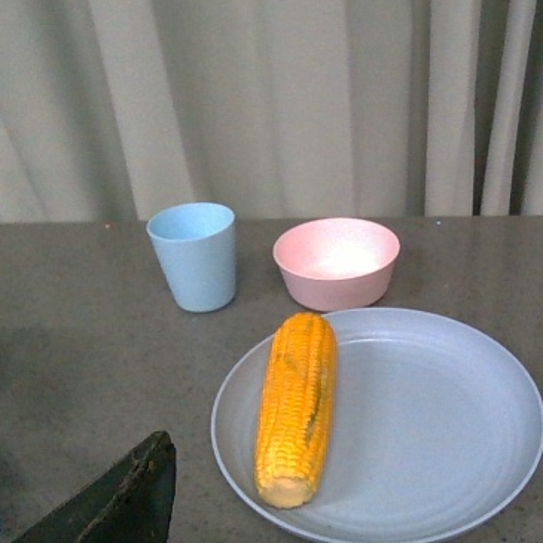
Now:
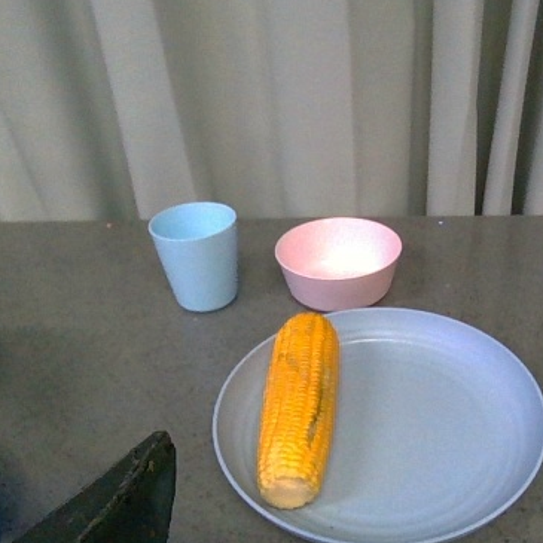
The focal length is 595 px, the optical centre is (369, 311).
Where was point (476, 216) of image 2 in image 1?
[474, 216]
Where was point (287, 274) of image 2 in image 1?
[285, 274]
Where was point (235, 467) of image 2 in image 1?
[234, 467]
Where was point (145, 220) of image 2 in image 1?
[143, 221]
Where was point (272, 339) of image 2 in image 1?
[271, 340]
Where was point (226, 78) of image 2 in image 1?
[224, 79]
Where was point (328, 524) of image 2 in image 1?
[326, 523]
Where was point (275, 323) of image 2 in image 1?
[274, 323]
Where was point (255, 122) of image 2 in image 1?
[253, 123]
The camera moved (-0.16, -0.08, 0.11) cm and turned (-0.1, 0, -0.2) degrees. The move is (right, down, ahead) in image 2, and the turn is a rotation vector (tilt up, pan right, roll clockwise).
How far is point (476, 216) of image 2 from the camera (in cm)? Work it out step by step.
Match in image 1: (474, 216)
Lens distortion: small
Without the rotation = (474, 216) rotated by (0.1, 0, 0.2) degrees = (474, 215)
Disparity in x = 474 - 476 = -2 px, too small to triangulate
Estimated depth ≈ 71.4 cm
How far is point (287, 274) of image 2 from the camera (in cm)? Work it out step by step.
Match in image 1: (285, 274)
Lens distortion: small
Without the rotation = (285, 274) rotated by (0.1, 0, 0.2) degrees = (285, 273)
Disparity in x = 285 - 287 = -2 px, too small to triangulate
Estimated depth ≈ 53.9 cm
